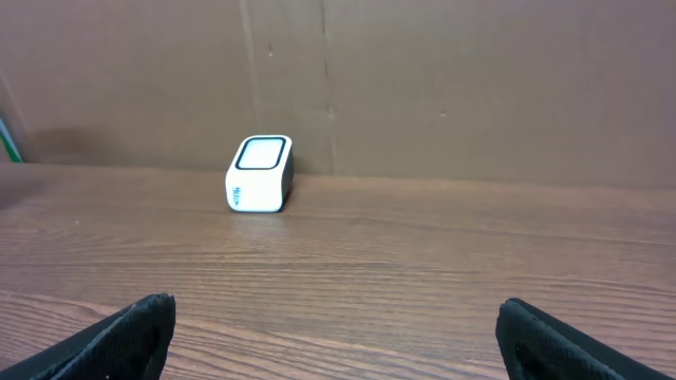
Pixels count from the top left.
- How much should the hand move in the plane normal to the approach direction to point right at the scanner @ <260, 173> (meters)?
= 0.116 left, 0.124 down
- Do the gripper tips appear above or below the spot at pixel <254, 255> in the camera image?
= below
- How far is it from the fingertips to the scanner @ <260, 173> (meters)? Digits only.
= 0.444
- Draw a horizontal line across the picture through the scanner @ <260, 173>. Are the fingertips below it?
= yes
